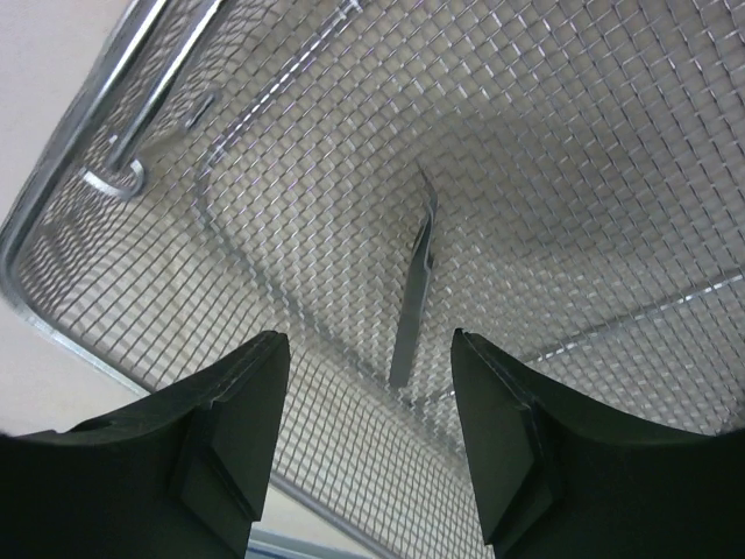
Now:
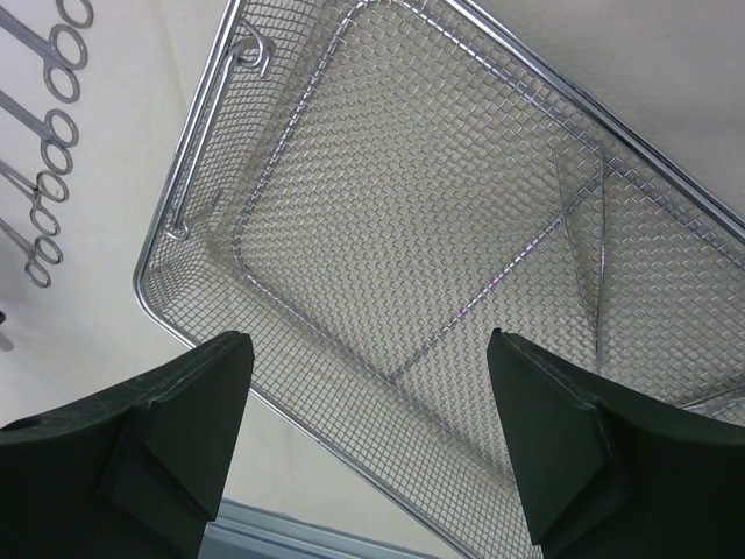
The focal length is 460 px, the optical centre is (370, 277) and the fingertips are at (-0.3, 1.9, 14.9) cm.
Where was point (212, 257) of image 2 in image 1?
[153, 200]
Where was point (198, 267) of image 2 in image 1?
[125, 215]
